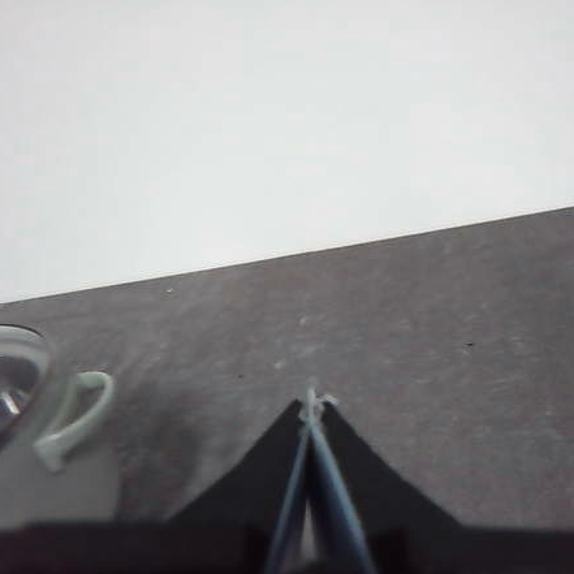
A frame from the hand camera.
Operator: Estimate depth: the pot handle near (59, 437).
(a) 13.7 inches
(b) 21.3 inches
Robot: (a) 13.7 inches
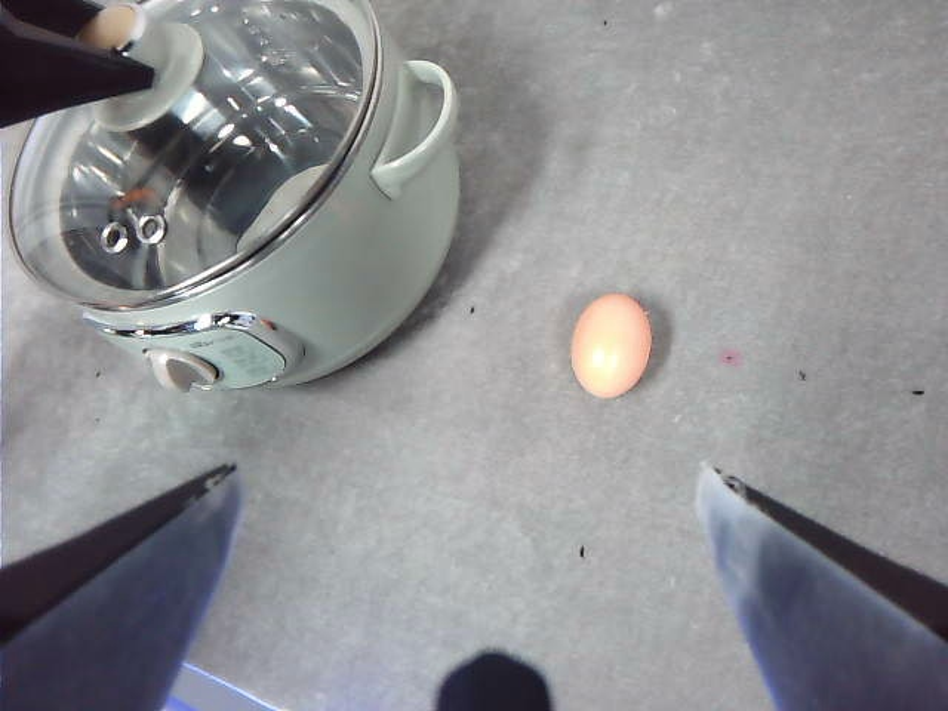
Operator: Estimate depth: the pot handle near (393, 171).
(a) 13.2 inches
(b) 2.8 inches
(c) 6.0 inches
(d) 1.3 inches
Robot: (a) 13.2 inches
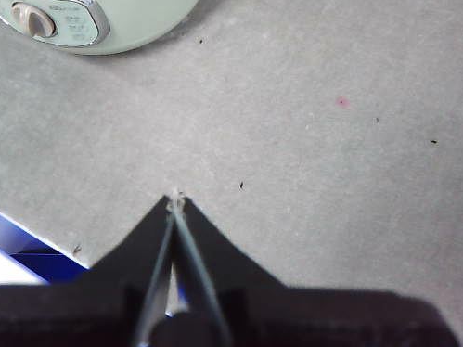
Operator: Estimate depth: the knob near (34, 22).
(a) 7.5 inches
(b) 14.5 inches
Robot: (b) 14.5 inches
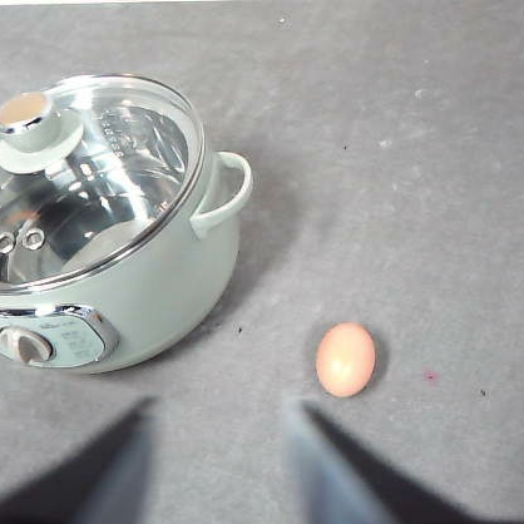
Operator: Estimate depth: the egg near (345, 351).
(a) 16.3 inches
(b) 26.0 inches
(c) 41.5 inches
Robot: (a) 16.3 inches
